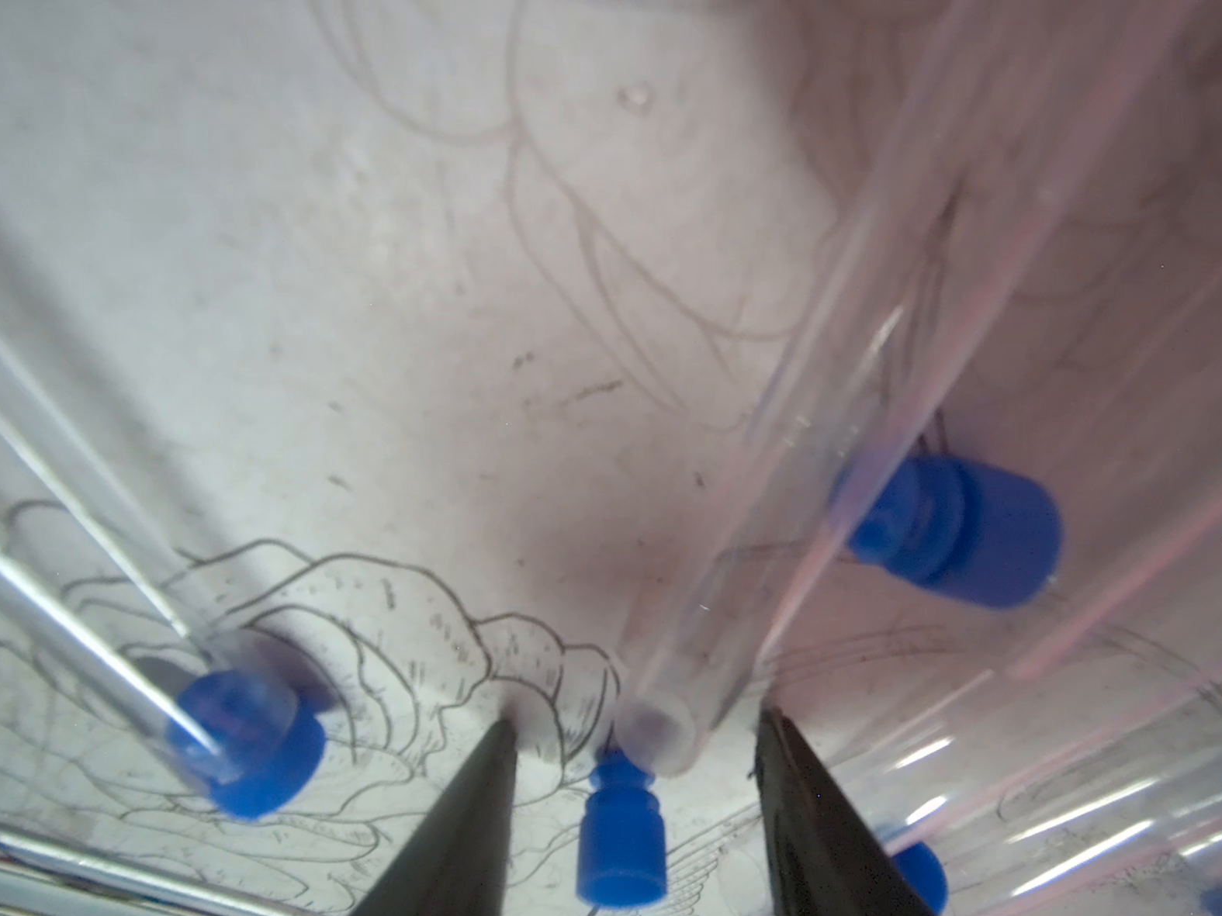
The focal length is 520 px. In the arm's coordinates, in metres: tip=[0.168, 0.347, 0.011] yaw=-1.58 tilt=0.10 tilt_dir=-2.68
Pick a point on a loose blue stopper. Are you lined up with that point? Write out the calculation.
Loose blue stopper: pixel (618, 840)
Spot straight below the gripper: (645, 754)
Gap right in the picture: about -0.005 m
Gap up in the picture: about -0.004 m
Picture right, in the arm's axes = (cos(yaw), sin(yaw)) = (cos(-1.58), sin(-1.58)) = (-0.009, -1.000)
Picture up, in the arm's axes = (-sin(yaw), cos(yaw)) = (1.000, -0.009)
Move = gap right * picture right + gap up * picture up = -0.005 * (-0.009, -1.000) + (-0.004) * (1.000, -0.009) = (-0.004, 0.005) m
Target = tip + move = (0.168, 0.347) + (-0.004, 0.005) = (0.164, 0.352) m
Length of the move = sqrt((-0.004)^2 + 0.005^2) = 0.006 m
Lined up (within 0.02 m)? 0.006 < 0.02, so yes
